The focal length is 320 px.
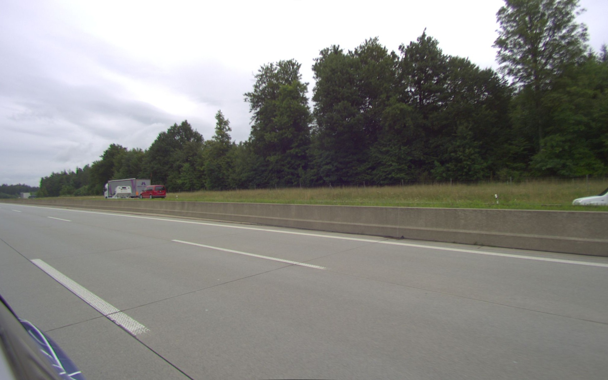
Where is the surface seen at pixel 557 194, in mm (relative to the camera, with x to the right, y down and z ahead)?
(20807, 456, 25504)

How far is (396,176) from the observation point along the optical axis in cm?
4665

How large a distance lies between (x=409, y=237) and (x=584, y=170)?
3783cm

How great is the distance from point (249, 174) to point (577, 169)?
2065 inches

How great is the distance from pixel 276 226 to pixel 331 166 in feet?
139

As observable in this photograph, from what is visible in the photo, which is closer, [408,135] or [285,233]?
[285,233]

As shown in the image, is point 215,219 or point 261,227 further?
point 215,219

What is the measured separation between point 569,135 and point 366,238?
38870mm

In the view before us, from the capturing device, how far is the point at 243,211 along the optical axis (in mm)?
16157

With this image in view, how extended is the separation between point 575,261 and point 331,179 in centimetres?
4868

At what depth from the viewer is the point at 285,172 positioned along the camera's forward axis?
6393cm

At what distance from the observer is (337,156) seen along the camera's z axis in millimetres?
56455

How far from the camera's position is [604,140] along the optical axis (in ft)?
117

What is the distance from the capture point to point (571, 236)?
7483 mm

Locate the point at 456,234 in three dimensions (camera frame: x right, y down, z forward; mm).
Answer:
(4560, 1272, 9156)

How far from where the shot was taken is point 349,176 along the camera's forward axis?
5440 centimetres

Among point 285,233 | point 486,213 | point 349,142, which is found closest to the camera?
point 486,213

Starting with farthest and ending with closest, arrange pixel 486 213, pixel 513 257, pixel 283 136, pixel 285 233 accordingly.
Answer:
pixel 283 136, pixel 285 233, pixel 486 213, pixel 513 257

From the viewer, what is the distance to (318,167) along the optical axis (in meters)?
60.7

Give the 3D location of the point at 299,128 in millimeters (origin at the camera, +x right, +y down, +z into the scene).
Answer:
(77, -12015, 64493)

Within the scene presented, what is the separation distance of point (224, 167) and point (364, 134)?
38790 millimetres

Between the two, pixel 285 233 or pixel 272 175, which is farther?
pixel 272 175

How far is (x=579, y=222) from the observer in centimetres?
741
